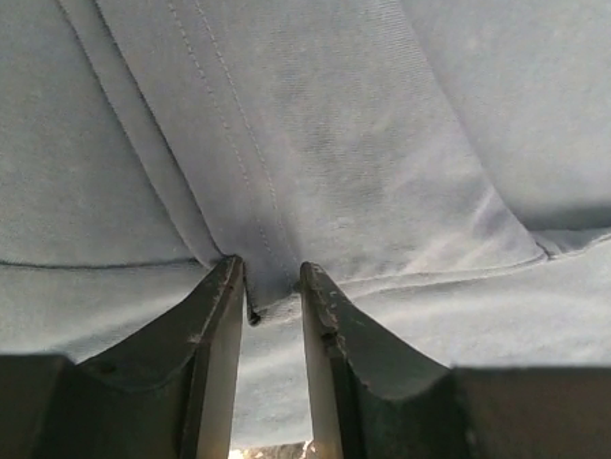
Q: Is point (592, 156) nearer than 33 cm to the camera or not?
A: yes
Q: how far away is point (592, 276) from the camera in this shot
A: I'd estimate 24.2 cm.
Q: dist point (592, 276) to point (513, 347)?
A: Somewhere around 4.7 cm.
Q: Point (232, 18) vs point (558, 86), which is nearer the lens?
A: Pretty sure it's point (232, 18).
